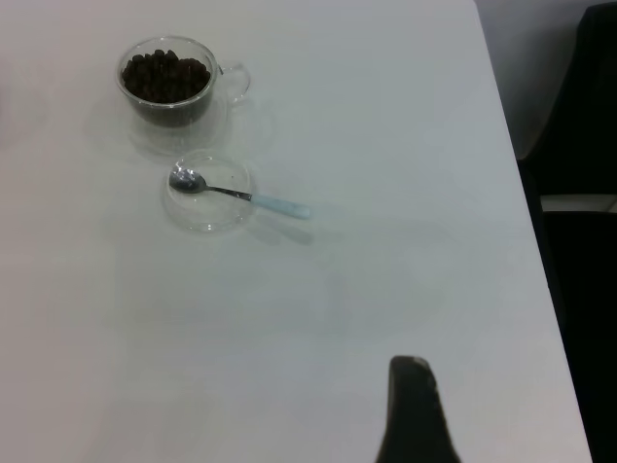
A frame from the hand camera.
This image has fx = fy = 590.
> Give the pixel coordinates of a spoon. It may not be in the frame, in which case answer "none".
x=236, y=194
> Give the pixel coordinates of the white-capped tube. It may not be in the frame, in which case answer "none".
none
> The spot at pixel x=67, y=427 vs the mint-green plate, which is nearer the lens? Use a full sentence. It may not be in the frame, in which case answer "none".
none
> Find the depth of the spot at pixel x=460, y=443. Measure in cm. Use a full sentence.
In this image, the depth of the spot at pixel x=460, y=443 is roughly 45 centimetres.
